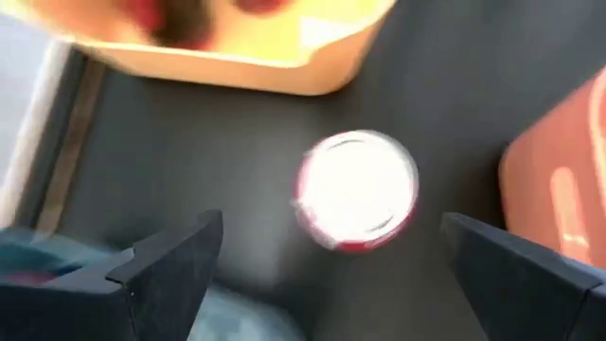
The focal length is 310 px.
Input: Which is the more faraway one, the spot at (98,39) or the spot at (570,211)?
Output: the spot at (98,39)
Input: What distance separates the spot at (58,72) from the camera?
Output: about 11.5 inches
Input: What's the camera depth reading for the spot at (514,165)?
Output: about 9.3 inches
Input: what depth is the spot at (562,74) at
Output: about 10.9 inches
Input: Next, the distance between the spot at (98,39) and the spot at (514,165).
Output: about 13.8 inches
